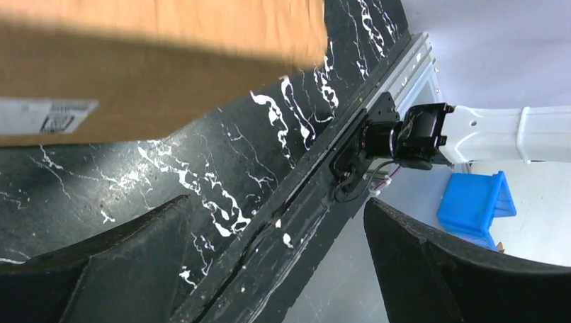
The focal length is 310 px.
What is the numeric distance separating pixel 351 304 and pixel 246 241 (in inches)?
10.97

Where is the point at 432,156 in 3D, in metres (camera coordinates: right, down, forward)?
(0.201, -0.007, 0.419)

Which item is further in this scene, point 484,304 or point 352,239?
point 352,239

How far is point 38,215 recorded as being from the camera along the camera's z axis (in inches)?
9.77

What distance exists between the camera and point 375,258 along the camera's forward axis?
129 mm

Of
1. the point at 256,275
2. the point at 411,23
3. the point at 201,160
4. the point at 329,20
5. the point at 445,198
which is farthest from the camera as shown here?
the point at 445,198

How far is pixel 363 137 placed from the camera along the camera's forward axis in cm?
51.3

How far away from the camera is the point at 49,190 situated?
0.252 m

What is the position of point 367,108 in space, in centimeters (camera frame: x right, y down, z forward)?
(14.2, -9.3, 53.5)

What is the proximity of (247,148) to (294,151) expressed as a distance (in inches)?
3.13

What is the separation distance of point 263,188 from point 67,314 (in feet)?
1.113

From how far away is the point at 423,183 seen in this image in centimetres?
69.4

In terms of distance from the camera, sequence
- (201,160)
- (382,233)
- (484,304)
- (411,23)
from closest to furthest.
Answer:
(484,304) < (382,233) < (201,160) < (411,23)

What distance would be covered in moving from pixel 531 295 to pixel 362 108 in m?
0.498

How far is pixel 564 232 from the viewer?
1.940 metres

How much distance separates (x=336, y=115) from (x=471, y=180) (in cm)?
47.2

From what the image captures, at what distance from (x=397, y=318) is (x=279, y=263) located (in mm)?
340

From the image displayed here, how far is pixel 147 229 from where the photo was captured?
0.099 meters

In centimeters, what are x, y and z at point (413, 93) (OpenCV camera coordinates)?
(26.3, -13.9, 63.3)

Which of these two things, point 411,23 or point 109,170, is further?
point 411,23

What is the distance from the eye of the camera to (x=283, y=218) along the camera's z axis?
430 mm

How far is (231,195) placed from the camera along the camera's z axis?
14.55 inches

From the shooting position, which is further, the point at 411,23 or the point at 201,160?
the point at 411,23
